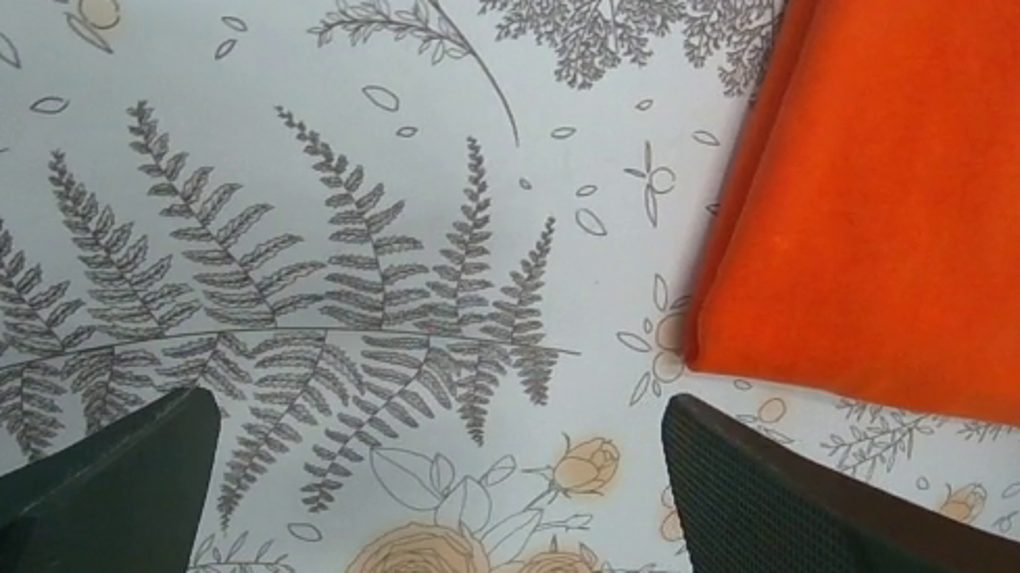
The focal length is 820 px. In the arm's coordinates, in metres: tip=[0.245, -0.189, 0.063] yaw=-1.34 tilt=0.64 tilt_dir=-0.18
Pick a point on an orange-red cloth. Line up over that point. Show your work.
Orange-red cloth: pixel (918, 242)
Spot straight below the gripper: (375, 330)
Error right in the picture ≈ 0.136 m
Error up in the picture ≈ 0.018 m
Picture right, in the arm's axes = (cos(yaw), sin(yaw)) = (cos(-1.34), sin(-1.34)) = (0.229, -0.973)
Picture up, in the arm's axes = (-sin(yaw), cos(yaw)) = (0.973, 0.229)
Move = error right × picture right + error up × picture up = 0.136 × (0.229, -0.973) + 0.018 × (0.973, 0.229) = (0.049, -0.128) m
New position = tip + move = (0.245, -0.189) + (0.049, -0.128) = (0.294, -0.317) m
Distance to move = √(0.049² + (-0.128)²) = 0.137 m
Already lined up (within 0.02 m)? 0.137 ≥ 0.02, so no
